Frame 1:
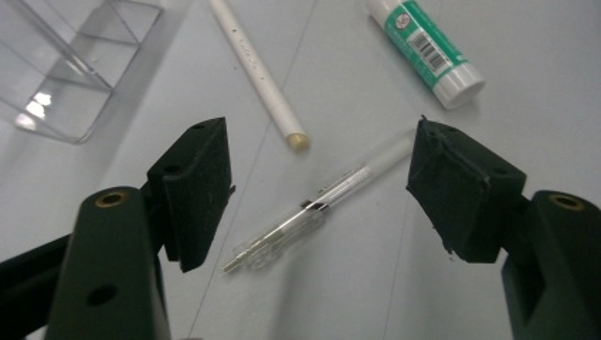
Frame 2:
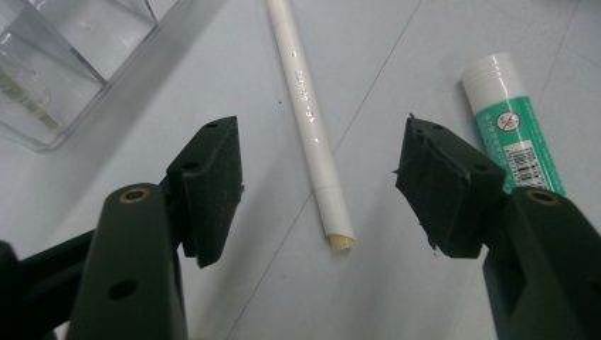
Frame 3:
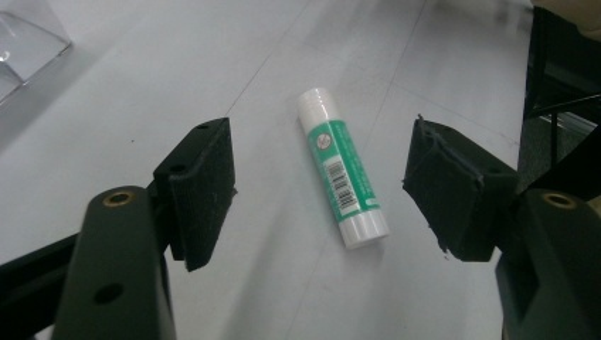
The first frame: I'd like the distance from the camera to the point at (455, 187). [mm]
~86 mm
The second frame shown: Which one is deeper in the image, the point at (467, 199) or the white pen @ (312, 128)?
the white pen @ (312, 128)
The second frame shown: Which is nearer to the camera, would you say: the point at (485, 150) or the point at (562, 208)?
the point at (562, 208)
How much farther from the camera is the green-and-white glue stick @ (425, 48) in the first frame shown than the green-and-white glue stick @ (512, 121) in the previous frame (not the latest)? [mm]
33 mm
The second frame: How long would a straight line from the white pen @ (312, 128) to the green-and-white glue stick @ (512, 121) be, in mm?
~97 mm
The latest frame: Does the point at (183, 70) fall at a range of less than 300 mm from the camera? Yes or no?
yes
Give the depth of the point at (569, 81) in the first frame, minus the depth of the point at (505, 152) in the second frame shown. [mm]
42 mm
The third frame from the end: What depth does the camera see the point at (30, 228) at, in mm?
~178 mm
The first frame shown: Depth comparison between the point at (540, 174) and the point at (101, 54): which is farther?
the point at (101, 54)
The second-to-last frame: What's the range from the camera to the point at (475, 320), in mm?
~146 mm
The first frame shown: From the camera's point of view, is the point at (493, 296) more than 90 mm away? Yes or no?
yes
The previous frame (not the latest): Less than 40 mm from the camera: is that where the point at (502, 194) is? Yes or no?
no
